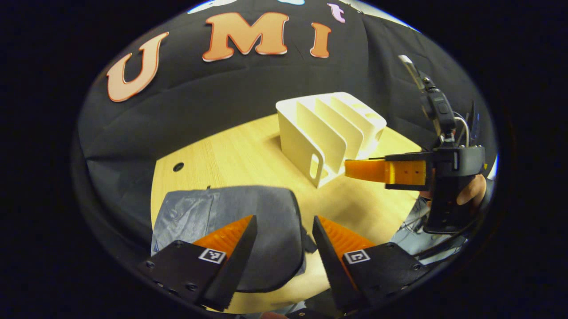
Find the distance between the desk located at (230, 159) and the camera.
Answer:
Roughly 48.6 centimeters.
What distance separates the bookshelf located at (325, 133) from the camera?
Answer:
Roughly 37.4 centimeters.
Need depth of the schoolbag located at (230, 212) from the camera.
Answer:
Roughly 30.2 centimeters.
distance from the spot at (300, 240) to the desk located at (230, 159)?
Answer:
Roughly 37.8 centimeters.
Which has the lower depth value, the spot at (372, 131) or the spot at (300, 240)?
Answer:
The spot at (300, 240).
